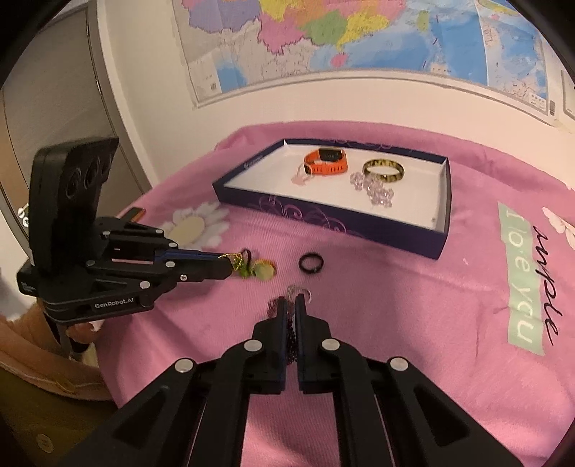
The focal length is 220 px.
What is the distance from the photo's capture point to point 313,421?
103 millimetres

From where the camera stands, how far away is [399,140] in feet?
1.08

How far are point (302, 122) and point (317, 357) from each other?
1.575 ft

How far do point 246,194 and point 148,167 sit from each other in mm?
1265

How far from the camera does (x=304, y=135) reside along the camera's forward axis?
439 millimetres

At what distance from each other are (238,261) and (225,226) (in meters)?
0.11

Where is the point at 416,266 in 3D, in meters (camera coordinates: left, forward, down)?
(-0.111, 0.168, 0.015)

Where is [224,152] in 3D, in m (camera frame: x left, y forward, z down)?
(0.169, 0.523, -0.252)

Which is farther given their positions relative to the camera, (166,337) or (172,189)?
(172,189)

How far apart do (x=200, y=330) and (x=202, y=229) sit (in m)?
0.15

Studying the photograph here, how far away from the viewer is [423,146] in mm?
306

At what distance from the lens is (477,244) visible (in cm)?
16.4

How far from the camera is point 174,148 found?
2.762 feet

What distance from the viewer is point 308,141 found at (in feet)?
1.20

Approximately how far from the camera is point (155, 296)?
4.63 inches

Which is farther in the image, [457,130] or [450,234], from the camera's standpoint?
[457,130]

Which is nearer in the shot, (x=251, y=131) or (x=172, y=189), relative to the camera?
(x=172, y=189)
